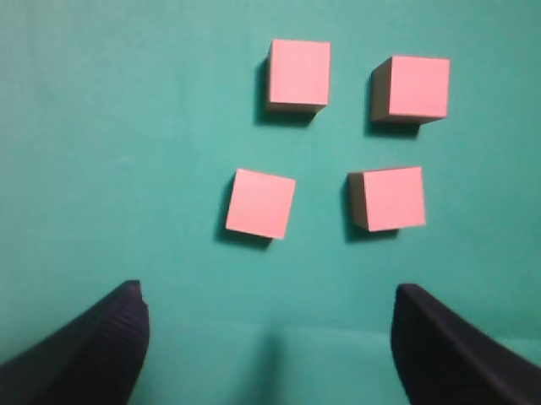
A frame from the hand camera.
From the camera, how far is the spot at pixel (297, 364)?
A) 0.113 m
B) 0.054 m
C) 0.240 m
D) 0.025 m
C) 0.240 m
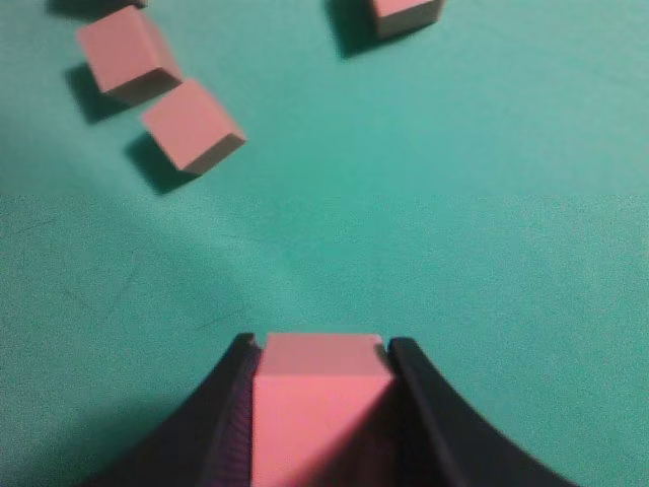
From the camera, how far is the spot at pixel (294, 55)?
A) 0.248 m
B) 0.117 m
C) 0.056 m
A) 0.248 m
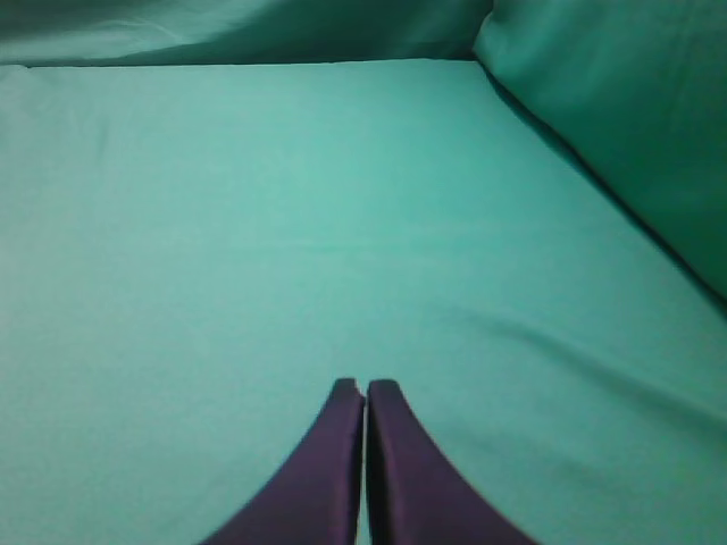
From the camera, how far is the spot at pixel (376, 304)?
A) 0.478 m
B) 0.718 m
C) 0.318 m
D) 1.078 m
C) 0.318 m
